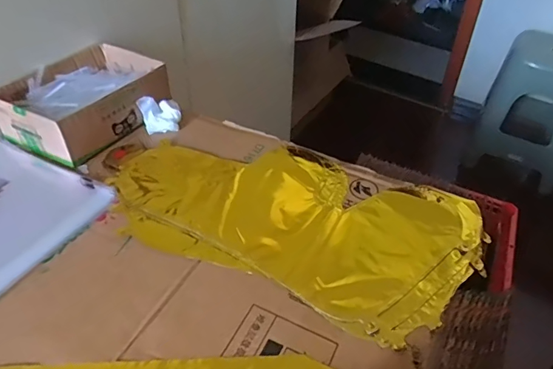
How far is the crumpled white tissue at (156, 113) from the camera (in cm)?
62.1
